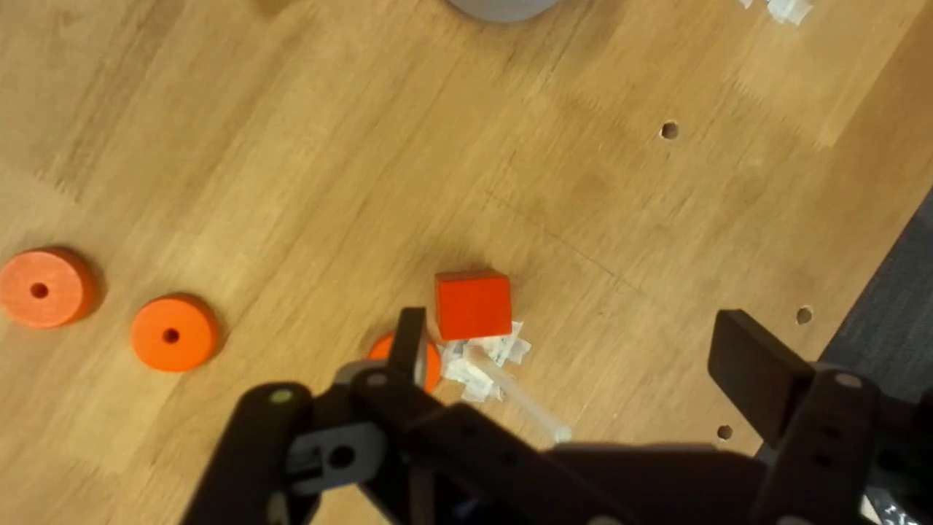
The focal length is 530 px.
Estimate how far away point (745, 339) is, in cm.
14.1
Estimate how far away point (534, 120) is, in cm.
27.1
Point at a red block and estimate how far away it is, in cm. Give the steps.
Pixel: (471, 292)
Edges: (435, 307), (510, 302)
Span in the image = sqrt((510 - 435)^2 + (307 - 302)^2) = 75 px
Real span: about 3.4 cm
Depth = focal length * real span / span in the image = 530 * 3.4 / 75 = 24.0 cm
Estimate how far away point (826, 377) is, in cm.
11.8
